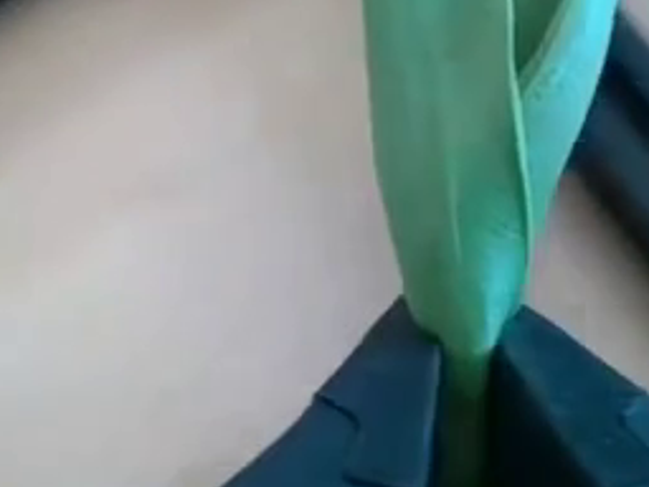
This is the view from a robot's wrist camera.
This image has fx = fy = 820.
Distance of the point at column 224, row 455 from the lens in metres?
0.167 m.
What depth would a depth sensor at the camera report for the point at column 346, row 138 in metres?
0.179 m.
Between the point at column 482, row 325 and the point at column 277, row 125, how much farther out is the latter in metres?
0.087 m.
